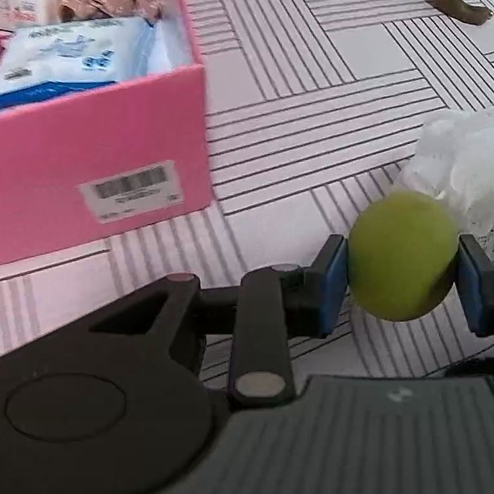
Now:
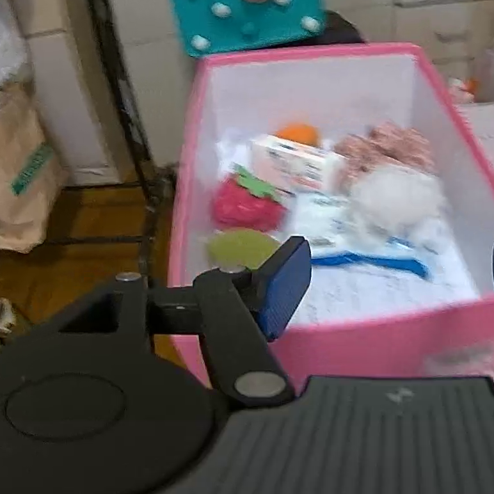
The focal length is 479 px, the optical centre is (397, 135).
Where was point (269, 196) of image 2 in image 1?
out of view
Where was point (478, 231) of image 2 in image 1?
[175, 38]
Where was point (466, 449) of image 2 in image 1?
on the gripper
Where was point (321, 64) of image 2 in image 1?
out of view
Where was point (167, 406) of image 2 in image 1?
on the gripper
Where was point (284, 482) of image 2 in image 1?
on the gripper
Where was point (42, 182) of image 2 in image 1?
out of view
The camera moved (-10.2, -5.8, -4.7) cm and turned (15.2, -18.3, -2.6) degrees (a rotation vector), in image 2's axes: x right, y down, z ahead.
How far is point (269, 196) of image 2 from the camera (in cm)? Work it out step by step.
In image 1: out of view, so can't triangulate
Depth ≈ 38.0 cm
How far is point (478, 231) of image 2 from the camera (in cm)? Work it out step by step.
In image 1: (175, 38)
Lens distortion: too large to triangulate
Depth ≈ 34.6 cm
